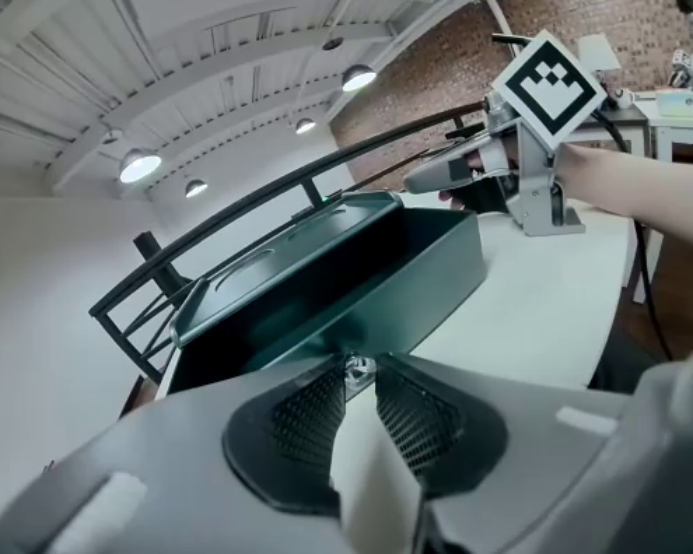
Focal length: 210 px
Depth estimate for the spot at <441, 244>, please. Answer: 5.4 in
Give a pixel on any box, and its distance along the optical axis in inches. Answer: <423, 272>, 5.4 in
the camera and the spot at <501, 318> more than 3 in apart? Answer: Yes
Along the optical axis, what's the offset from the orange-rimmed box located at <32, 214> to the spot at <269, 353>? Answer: Orange-rimmed box not visible
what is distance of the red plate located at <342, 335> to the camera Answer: No red plate in view
